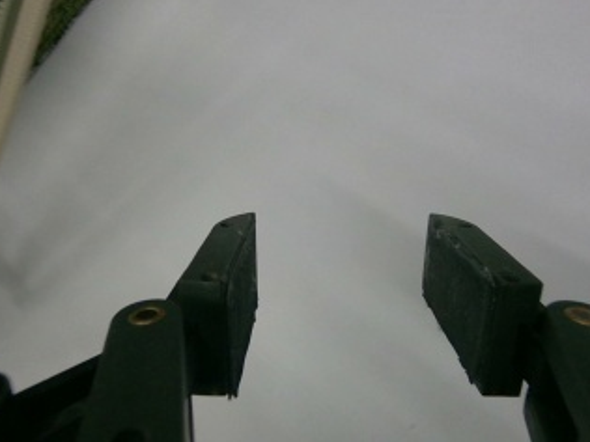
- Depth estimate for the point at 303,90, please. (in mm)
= 230
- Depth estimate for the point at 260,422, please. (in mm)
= 180
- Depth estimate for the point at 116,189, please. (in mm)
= 254
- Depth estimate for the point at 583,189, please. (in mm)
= 165
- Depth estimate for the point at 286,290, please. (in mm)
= 195
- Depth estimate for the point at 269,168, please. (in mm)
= 221
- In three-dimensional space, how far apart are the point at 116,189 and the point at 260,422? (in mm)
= 163
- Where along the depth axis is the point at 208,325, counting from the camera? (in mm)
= 67
